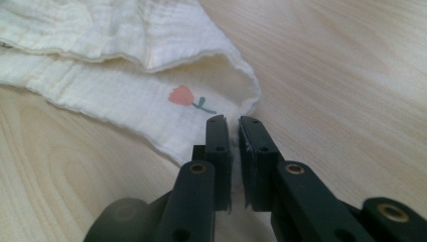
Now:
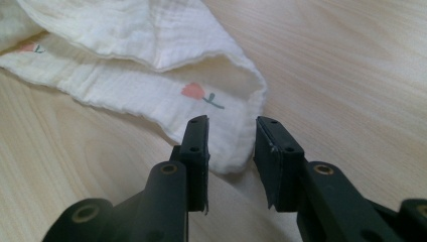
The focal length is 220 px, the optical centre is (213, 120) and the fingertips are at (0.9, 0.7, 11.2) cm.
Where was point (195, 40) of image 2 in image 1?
[189, 38]
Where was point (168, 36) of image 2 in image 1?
[159, 33]
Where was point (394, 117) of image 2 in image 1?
[387, 137]
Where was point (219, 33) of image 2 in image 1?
[215, 31]
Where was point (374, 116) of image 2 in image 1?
[366, 135]
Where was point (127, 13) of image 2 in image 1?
[114, 6]
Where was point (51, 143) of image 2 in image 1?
[12, 148]
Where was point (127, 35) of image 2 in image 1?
[115, 32]
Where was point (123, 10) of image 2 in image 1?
[110, 4]
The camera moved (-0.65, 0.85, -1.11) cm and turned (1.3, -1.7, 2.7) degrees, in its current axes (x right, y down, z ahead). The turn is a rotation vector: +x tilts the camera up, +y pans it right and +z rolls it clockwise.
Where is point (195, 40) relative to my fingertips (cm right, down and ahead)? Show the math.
Same point in image 1: (189, 38)
Lens distortion: small
Without the rotation = (189, 38) rotated by (-1.3, 1.7, -2.7) degrees = (192, 45)
Parallax in y = 45 - 40 = 5 px, too small to triangulate
Depth: about 13.1 cm
Right of the camera = (x - centre x) * depth / focal length = (195 - 213) * 13.1 / 220 = -1.1 cm
Down from the camera = (y - centre y) * depth / focal length = (40 - 120) * 13.1 / 220 = -4.8 cm
Offset = (right, down, depth) - fingertips = (-1.1, -4.8, 13.1) - (0.9, 0.7, 11.2) = (-2.0, -5.5, 1.9) cm
If I closed now, would that point be between the fingertips? no
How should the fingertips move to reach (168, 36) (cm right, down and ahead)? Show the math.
Same point in image 1: (159, 33)
Lens distortion: small
Without the rotation = (159, 33) rotated by (-1.3, 1.7, -2.7) degrees = (162, 42)
Parallax in x = 162 - 168 = -6 px, too small to triangulate
Depth: about 13.9 cm
Right of the camera = (x - centre x) * depth / focal length = (168 - 213) * 13.9 / 220 = -2.8 cm
Down from the camera = (y - centre y) * depth / focal length = (36 - 120) * 13.9 / 220 = -5.3 cm
Offset = (right, down, depth) - fingertips = (-2.8, -5.3, 13.9) - (0.9, 0.7, 11.2) = (-3.7, -6.0, 2.7) cm
If I closed now, would that point be between the fingertips? no
